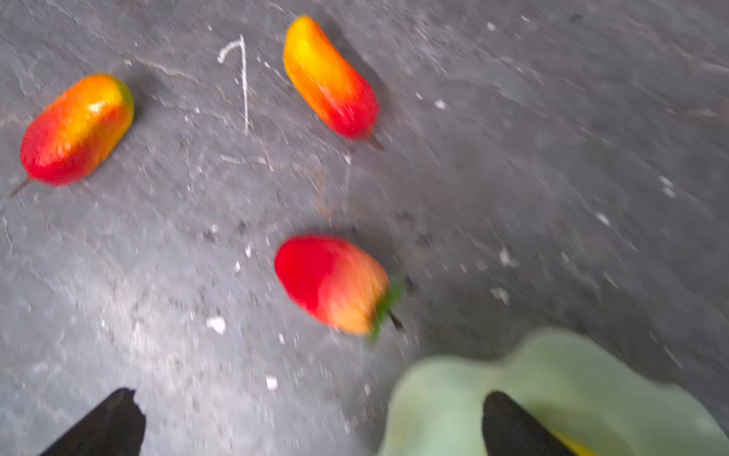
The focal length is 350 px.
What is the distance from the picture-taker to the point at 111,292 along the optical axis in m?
0.22

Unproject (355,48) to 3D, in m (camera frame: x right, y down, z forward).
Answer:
(-0.008, -0.121, 0.248)

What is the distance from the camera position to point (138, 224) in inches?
8.93

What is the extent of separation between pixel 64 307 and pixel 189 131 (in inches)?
5.52

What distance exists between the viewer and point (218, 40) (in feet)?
0.78

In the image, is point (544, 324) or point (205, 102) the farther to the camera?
point (544, 324)

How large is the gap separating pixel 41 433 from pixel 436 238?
11.42 inches

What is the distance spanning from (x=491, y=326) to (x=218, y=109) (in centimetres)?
23.4

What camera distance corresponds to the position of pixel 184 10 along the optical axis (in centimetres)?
23.4

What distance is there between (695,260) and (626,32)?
15.6cm

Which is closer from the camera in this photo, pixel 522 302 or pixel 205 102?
pixel 205 102

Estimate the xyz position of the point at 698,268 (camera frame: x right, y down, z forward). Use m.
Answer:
(0.225, 0.024, 0.272)

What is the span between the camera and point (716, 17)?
28.0 cm

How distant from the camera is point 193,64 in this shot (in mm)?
234

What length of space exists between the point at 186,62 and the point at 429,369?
0.24 metres

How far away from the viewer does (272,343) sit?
235 mm

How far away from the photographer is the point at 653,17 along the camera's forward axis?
27.5 cm

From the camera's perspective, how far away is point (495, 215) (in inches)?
10.08

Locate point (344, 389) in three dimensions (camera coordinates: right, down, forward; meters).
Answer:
(-0.015, 0.099, 0.240)

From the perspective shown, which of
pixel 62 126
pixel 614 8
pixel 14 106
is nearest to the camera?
pixel 62 126

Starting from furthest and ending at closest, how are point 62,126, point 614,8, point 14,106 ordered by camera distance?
point 614,8, point 14,106, point 62,126

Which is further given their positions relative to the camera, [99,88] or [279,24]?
[279,24]

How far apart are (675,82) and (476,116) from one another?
14.6 centimetres
